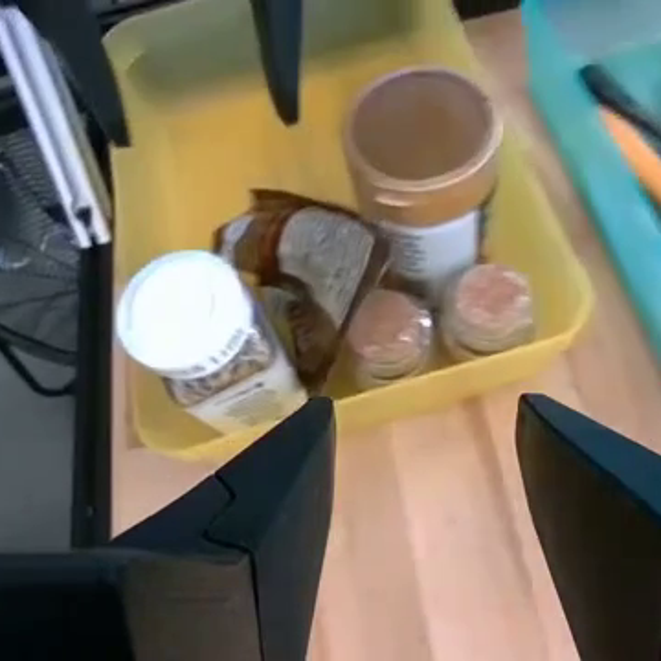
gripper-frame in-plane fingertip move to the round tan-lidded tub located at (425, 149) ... right 1cm, then up 4cm
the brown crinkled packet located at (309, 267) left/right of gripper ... left
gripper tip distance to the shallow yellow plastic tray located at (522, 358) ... 14cm
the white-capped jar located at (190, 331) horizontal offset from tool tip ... left 7cm
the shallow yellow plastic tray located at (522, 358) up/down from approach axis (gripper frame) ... down 4cm
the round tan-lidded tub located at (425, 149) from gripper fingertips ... 14cm
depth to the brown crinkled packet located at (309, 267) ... 27cm
